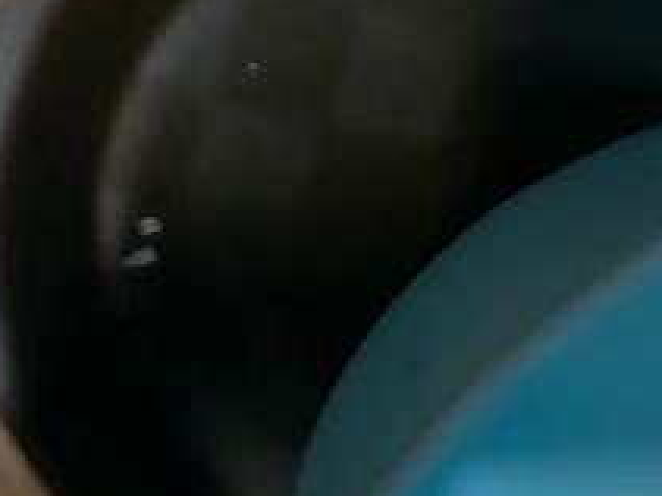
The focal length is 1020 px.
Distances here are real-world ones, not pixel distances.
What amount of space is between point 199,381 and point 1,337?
0.93 inches

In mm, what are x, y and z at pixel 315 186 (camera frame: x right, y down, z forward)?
(-2, -7, 115)

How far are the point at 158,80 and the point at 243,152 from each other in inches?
0.47

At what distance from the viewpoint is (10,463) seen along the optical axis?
11.8 centimetres

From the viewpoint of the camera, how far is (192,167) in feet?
0.366

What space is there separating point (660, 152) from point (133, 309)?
57 millimetres

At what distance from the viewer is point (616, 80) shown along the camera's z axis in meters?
0.118

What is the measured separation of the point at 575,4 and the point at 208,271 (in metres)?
0.046

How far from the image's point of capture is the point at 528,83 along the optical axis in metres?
0.116

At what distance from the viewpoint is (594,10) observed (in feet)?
0.379

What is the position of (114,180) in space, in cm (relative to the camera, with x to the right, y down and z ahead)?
(-2.3, -0.8, 11.0)

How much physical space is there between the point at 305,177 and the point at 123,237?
0.021m

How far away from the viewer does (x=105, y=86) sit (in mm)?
107

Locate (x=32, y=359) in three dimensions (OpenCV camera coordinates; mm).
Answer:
(-34, 13, 114)

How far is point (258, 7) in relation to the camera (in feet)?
0.354

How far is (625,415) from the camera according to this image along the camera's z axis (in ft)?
0.424

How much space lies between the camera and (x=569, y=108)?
0.118m
